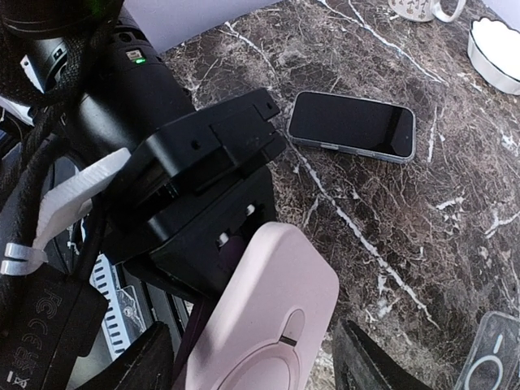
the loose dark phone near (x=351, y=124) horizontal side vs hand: Right
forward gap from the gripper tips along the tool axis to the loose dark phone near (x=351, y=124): 24 cm
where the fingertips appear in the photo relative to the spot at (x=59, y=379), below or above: Above
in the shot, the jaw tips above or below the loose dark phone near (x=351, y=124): Below
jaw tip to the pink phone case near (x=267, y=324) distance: 1 cm
